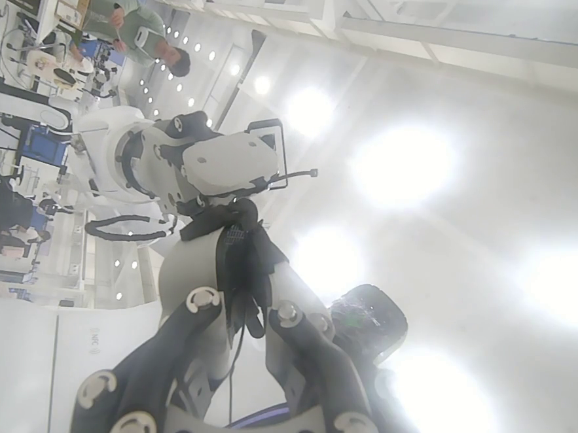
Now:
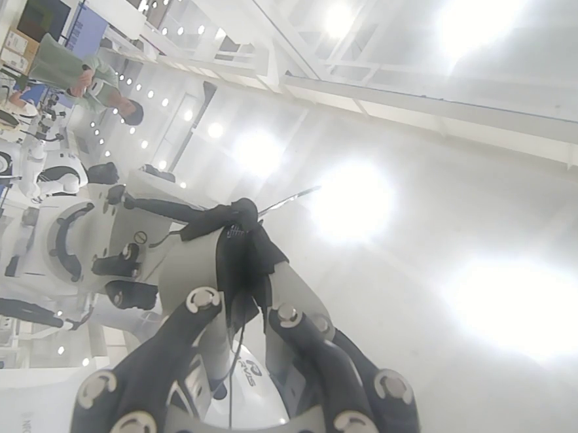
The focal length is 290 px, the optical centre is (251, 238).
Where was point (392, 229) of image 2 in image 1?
[451, 195]
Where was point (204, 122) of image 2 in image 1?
[251, 76]
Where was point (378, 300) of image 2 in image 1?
[426, 270]
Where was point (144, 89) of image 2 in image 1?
[191, 42]
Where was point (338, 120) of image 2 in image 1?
[400, 70]
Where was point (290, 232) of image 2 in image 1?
[335, 195]
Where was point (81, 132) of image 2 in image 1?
[131, 91]
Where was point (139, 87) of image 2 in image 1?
[186, 40]
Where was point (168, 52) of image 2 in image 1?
out of view
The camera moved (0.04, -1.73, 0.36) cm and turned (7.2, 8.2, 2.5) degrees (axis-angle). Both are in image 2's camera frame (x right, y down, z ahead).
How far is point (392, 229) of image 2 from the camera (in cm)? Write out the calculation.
Match in image 1: (451, 195)
Lens distortion: small
Corrected for the turn = (451, 195) rotated by (-7.2, -8.2, -2.5) degrees = (392, 227)
Parallax in y = 227 - 229 = -2 px, too small to triangulate
Depth by eye ≈ 256.8 cm
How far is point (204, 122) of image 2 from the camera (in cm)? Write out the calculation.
Match in image 1: (251, 76)
Lens distortion: small
Corrected for the turn = (251, 76) rotated by (-7.2, -8.2, -2.5) degrees = (204, 120)
Parallax in y = 120 - 122 = -2 px, too small to triangulate
Depth by eye ≈ 567.5 cm
